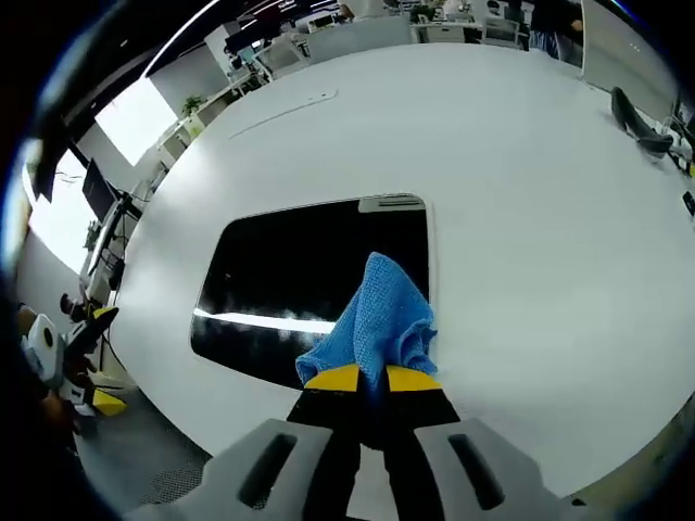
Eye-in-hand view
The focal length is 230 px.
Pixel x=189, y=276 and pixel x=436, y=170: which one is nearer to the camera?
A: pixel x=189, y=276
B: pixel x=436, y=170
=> B
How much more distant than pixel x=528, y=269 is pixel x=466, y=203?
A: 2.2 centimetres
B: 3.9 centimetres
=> B
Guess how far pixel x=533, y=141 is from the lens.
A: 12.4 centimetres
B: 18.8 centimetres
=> B
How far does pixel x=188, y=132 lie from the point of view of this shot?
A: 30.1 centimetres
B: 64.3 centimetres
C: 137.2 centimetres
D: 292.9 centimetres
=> D
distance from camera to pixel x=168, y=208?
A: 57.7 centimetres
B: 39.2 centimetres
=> B
